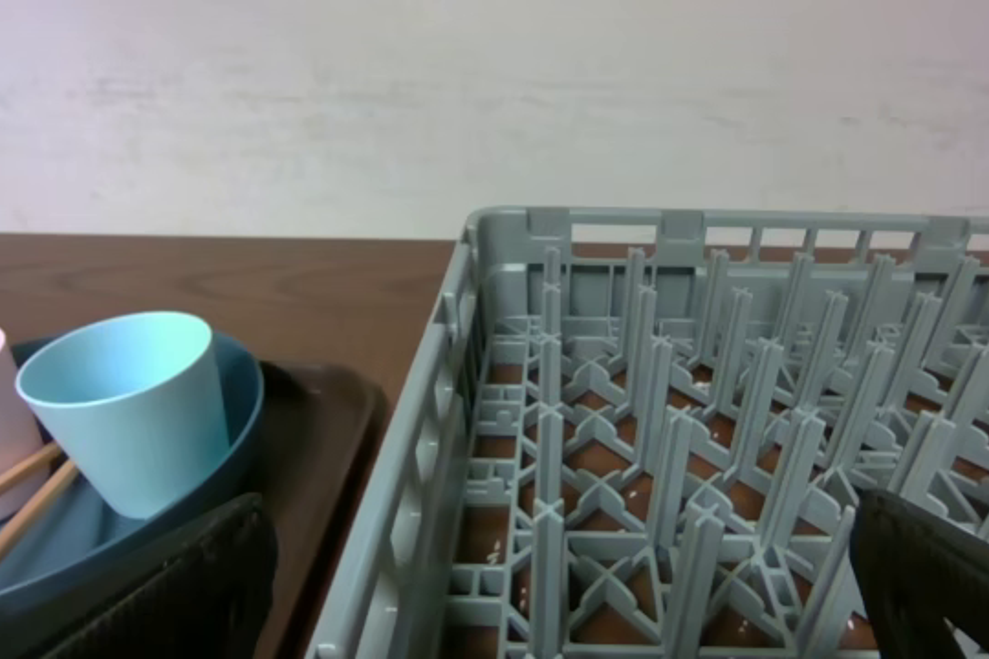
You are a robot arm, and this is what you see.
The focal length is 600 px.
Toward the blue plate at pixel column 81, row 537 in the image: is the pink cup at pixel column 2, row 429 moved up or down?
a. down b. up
a.
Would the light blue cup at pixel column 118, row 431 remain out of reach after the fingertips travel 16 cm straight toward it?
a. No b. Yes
b.
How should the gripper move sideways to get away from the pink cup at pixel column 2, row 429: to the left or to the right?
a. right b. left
a.
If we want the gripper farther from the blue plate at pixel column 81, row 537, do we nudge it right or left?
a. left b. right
b.
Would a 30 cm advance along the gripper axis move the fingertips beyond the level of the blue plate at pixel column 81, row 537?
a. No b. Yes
b.
